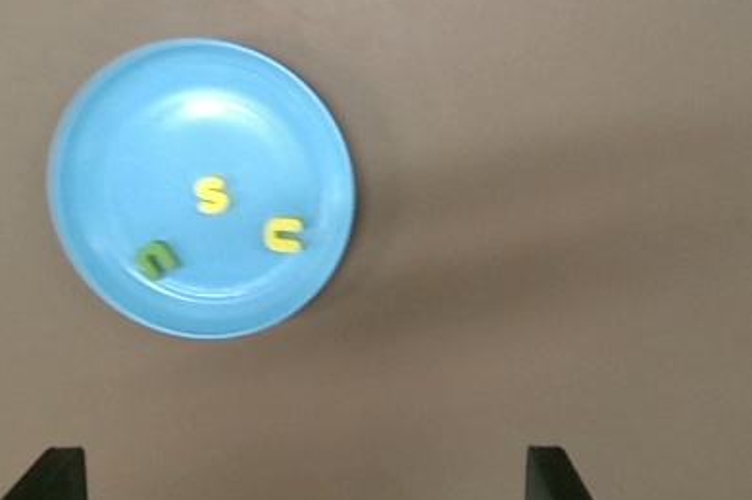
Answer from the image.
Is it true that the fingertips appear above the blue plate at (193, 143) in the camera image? No.
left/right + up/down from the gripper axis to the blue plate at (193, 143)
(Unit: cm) 9.8 centimetres to the left, then 5.8 centimetres up.
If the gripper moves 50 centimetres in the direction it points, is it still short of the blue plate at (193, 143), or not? No.
